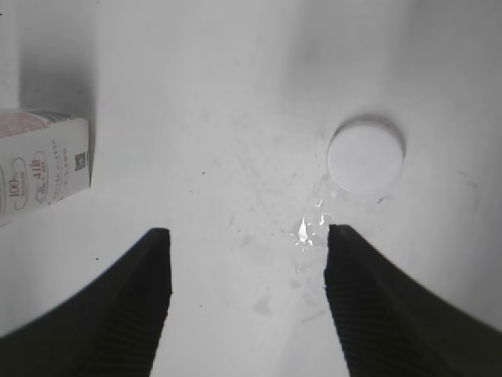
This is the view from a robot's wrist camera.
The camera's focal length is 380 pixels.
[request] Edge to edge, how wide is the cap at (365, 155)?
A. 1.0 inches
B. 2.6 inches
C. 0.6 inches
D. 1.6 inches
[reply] D
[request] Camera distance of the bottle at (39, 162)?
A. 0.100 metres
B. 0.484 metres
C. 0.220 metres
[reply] C
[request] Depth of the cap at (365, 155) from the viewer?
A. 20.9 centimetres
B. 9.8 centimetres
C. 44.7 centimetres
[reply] A
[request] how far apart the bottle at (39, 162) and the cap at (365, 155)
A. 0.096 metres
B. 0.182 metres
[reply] B
